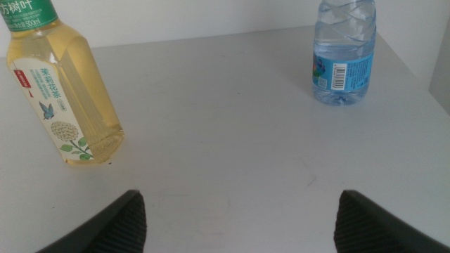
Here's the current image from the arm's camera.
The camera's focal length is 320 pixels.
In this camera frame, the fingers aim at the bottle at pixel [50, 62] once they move up.
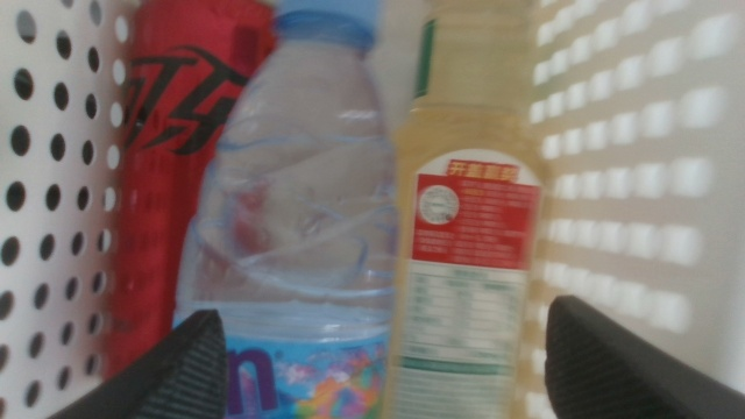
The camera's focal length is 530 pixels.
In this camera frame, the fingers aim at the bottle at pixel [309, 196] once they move up.
